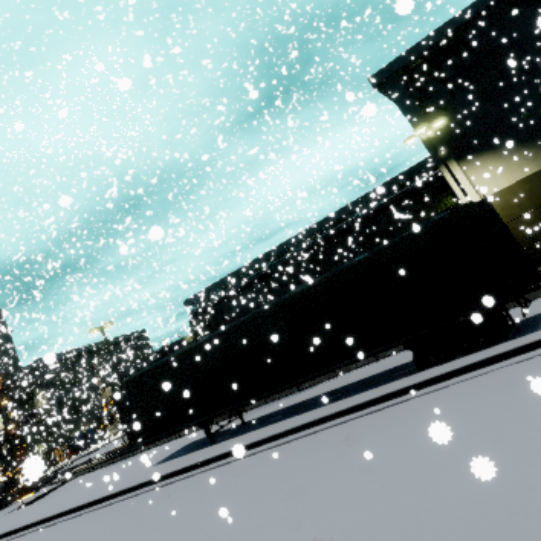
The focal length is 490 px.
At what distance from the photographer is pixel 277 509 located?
977 cm

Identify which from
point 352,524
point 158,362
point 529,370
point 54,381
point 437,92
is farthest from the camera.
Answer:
point 54,381

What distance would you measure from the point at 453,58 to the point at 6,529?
36230 millimetres

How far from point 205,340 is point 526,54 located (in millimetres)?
26592

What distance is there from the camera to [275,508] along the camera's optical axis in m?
9.91

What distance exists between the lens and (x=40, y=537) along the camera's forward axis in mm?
18061

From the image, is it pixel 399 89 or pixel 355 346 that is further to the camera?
pixel 399 89

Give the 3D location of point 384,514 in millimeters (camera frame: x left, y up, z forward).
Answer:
(-1466, -3291, 7645)

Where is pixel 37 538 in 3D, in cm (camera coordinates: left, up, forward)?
(859, -960, 1804)

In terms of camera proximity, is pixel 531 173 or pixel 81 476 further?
pixel 81 476

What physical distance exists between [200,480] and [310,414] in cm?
390

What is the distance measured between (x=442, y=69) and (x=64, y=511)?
32571 millimetres

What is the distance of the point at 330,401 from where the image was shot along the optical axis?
17.4 meters

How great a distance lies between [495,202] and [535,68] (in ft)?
27.2

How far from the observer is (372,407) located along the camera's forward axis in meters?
14.6

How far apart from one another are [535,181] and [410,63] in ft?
34.9

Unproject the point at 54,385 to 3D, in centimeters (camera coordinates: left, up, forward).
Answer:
(3373, -1747, 7395)

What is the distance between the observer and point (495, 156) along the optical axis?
32217mm

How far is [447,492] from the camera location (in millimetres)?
7483

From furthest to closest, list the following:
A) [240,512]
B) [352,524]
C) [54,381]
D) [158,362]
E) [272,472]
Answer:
[54,381] → [158,362] → [272,472] → [240,512] → [352,524]

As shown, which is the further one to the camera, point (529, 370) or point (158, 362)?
point (158, 362)

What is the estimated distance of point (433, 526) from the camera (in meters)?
6.70

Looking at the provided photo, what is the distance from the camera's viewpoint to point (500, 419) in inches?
373
